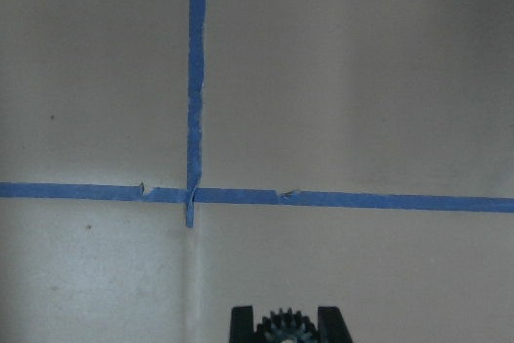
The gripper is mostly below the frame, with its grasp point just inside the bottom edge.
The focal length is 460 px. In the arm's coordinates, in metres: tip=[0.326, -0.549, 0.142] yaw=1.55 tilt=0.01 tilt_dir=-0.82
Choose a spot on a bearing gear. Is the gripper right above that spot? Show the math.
Bearing gear: at (292, 328)
Where the gripper would land: (270, 230)
Offset right in the picture ≈ 0.002 m
Offset up in the picture ≈ 0.010 m (as if seen from straight overhead; perspective puts the point's pixel below the landing spot)
Picture right, in the arm's axes = (cos(yaw), sin(yaw)) = (cos(1.55), sin(1.55)) = (0.021, 1.000)
Picture up, in the arm's axes = (-sin(yaw), cos(yaw)) = (-1.000, 0.021)
Move = offset right × picture right + offset up × picture up = 0.002 × (0.021, 1.000) + 0.010 × (-1.000, 0.021) = (-0.010, 0.002) m
New position = tip + move = (0.326, -0.549) + (-0.010, 0.002) = (0.316, -0.547) m
Length of the move = √((-0.010)² + 0.002²) = 0.010 m
Lined up (within 0.02 m)? 0.010 < 0.02, so yes
